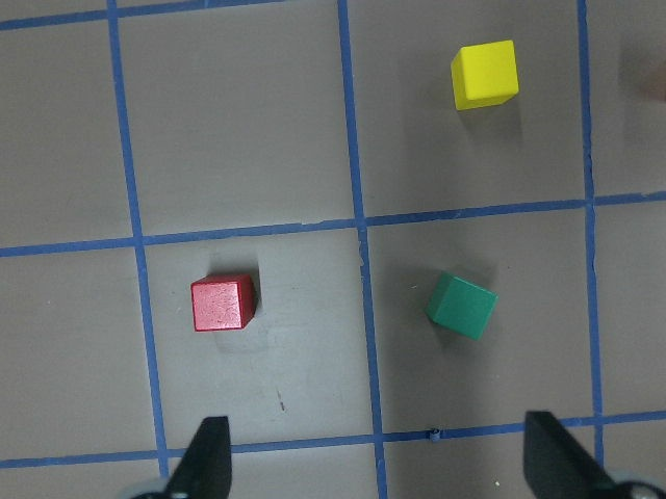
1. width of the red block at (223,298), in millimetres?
~63 millimetres.
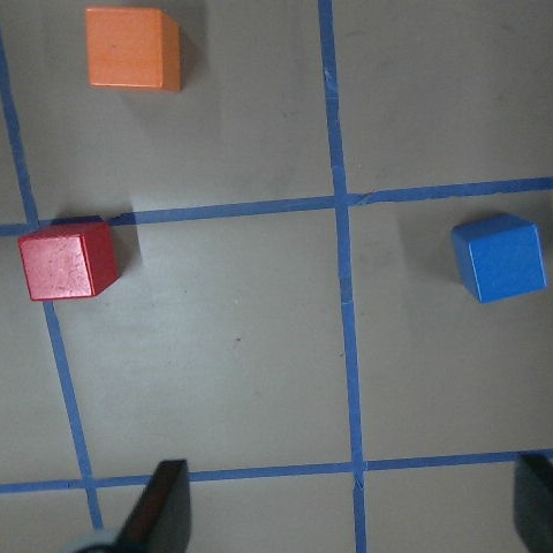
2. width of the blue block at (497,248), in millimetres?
~60 millimetres.
